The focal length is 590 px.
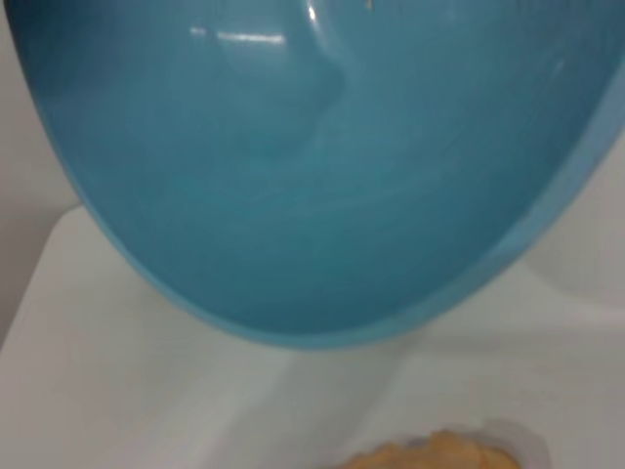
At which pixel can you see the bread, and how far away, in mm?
(430, 454), 243 mm

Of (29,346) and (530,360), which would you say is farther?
(29,346)

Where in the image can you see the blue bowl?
[312, 166]

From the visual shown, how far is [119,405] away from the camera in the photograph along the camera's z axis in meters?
0.42

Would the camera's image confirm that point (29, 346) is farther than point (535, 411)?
Yes

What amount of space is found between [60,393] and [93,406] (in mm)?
62

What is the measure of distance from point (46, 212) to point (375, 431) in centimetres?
50.0

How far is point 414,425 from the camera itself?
0.26m

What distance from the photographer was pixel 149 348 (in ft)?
1.41

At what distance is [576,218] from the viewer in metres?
0.25

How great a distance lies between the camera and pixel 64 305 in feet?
1.84

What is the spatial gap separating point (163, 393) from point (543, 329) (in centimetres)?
25.5

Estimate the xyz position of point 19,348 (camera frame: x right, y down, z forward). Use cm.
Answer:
(-29.5, 11.1, 58.8)

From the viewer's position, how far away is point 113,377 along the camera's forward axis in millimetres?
444

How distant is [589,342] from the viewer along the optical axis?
22.5 cm

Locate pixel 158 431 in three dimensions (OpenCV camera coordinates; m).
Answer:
(-0.101, 0.124, 0.377)

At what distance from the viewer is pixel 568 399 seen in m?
0.22

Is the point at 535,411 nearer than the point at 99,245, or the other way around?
the point at 535,411
